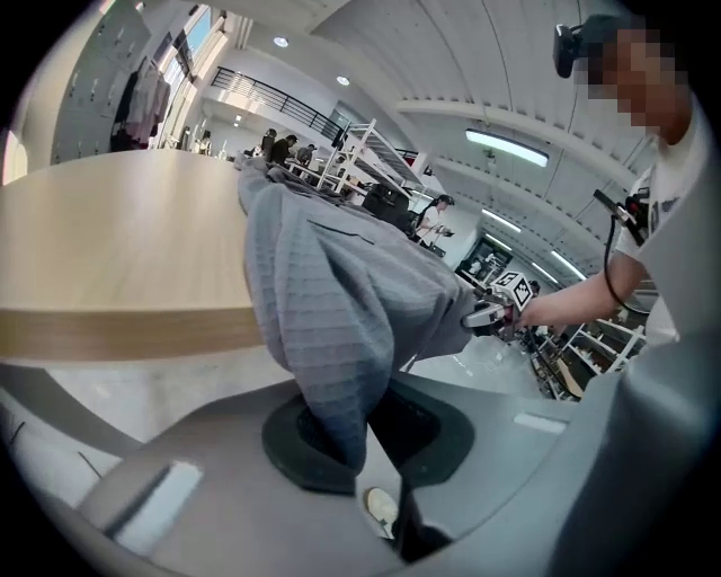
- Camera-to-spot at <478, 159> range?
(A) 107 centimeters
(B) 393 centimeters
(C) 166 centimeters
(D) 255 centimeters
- (D) 255 centimeters
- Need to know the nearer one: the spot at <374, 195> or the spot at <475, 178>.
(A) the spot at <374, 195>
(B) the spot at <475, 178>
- (A) the spot at <374, 195>
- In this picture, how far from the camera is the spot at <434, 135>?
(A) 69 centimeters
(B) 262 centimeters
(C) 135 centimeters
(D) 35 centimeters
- (B) 262 centimeters
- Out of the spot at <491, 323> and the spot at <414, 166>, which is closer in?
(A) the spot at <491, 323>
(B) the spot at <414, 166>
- (A) the spot at <491, 323>
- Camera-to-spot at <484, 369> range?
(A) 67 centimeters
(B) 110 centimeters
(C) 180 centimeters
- (C) 180 centimeters
